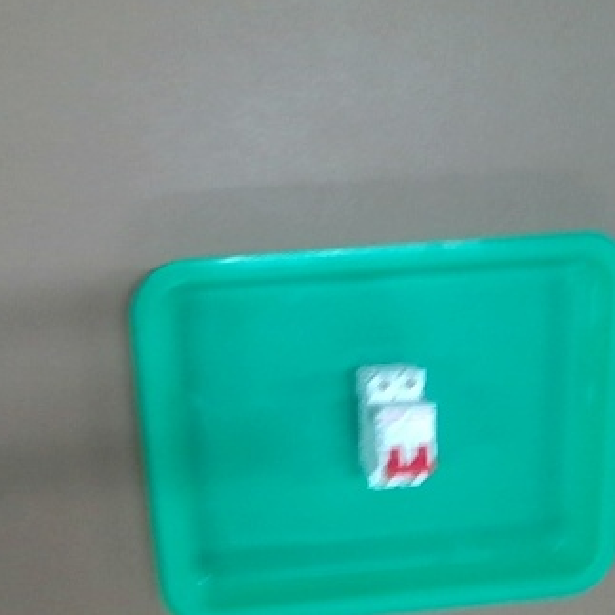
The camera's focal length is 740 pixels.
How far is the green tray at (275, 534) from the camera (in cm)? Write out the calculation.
Physical size ≈ 26.5 cm
Opposite edges: (378, 248), (403, 611)
Apparent size = √((403 - 378)² + (611 - 248)²) = 364 px
Distance from the camera = focal length × physical size / apparent size = 740 × 26.5 / 364 = 53.9 cm
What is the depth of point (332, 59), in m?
0.466
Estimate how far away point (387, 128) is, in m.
0.479
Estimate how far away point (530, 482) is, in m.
0.549
